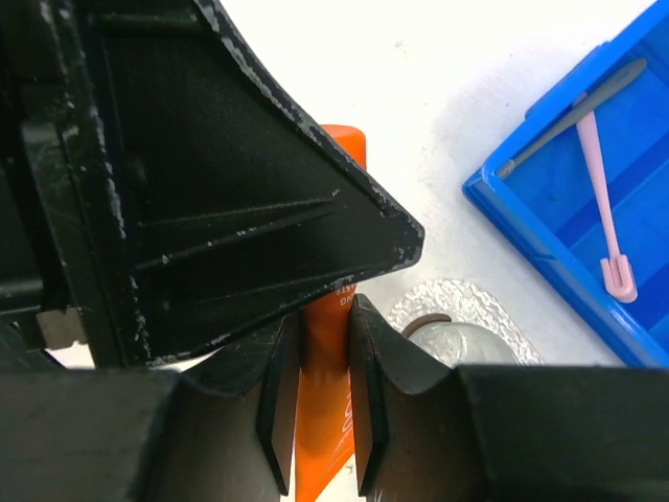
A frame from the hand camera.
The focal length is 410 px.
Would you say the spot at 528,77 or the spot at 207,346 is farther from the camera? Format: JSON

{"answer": "spot at 528,77"}

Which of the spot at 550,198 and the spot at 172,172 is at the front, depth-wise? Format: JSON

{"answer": "spot at 172,172"}

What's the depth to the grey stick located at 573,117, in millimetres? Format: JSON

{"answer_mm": 327}

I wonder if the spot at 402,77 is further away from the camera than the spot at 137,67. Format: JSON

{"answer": true}

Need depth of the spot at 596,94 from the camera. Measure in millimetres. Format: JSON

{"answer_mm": 332}

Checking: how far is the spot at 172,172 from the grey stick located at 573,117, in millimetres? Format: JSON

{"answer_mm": 347}

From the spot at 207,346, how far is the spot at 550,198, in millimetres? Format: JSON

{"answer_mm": 349}

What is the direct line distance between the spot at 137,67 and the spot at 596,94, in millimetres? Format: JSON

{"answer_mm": 374}

